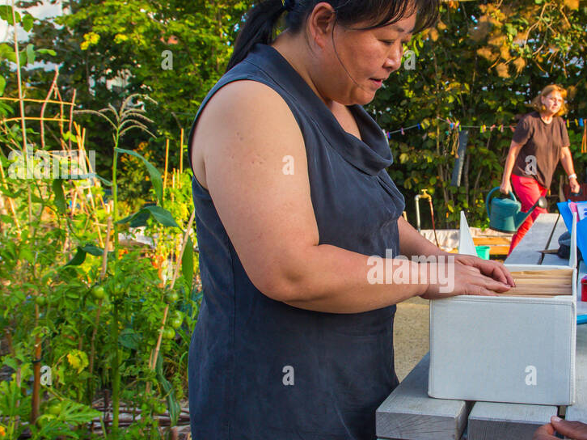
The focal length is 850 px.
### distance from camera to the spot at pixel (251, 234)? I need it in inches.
Roughly 41.7 inches.

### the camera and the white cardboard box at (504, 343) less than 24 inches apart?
Nope.

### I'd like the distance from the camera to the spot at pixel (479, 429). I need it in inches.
Roughly 44.5 inches.

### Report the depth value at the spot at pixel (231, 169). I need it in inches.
Roughly 41.7 inches.

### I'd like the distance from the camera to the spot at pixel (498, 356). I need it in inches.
Roughly 46.1 inches.

